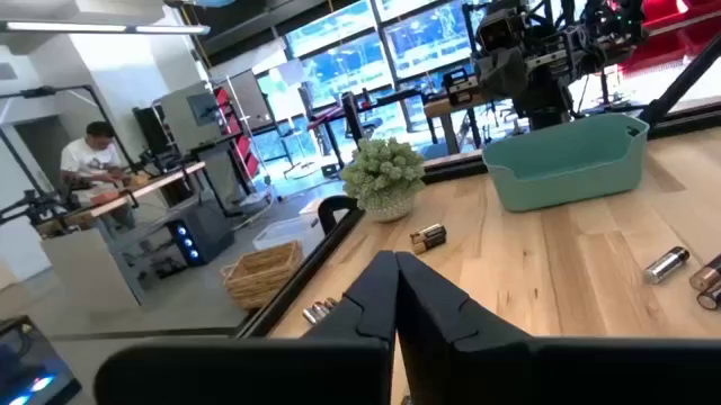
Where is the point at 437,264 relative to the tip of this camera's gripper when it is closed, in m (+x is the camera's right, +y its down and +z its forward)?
(0.085, 0.057, 0.363)

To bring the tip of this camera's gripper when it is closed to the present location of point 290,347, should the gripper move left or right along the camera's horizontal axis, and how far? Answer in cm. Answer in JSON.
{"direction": "left", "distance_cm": 1.8}

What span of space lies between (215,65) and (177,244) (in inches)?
104.42

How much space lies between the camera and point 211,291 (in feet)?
9.192

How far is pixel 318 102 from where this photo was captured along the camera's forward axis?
15.627ft

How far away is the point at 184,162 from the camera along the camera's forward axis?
3766 millimetres

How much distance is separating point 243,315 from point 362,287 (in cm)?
244.5

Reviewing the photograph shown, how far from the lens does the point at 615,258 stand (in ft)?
1.208

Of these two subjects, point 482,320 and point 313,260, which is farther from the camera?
point 313,260

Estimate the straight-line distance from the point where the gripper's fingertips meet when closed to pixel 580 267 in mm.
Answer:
342

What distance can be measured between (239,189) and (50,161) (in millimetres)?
2116

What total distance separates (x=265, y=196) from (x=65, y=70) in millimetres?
2563

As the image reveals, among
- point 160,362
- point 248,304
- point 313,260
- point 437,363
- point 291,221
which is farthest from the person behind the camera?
point 291,221

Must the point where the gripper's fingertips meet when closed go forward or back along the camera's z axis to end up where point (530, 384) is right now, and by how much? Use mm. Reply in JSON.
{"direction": "back", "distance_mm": 73}

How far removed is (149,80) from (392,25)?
309.6 centimetres

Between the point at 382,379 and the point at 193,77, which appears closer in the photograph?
the point at 382,379

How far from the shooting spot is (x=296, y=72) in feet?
15.298

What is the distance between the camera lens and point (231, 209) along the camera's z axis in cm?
446.3

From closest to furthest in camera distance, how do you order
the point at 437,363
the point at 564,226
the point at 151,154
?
the point at 437,363, the point at 564,226, the point at 151,154

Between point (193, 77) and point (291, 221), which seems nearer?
point (291, 221)

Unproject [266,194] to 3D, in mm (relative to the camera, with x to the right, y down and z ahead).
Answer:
(-1253, -155, 4673)

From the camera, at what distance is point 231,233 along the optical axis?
12.231 ft

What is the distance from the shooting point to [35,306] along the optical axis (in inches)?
148.85

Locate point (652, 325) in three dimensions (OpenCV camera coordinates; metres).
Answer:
(0.226, 0.094, 0.283)

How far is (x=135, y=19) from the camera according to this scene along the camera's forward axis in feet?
13.776

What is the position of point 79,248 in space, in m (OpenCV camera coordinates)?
(-2.296, 0.338, 2.908)

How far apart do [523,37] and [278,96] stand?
4.633 m
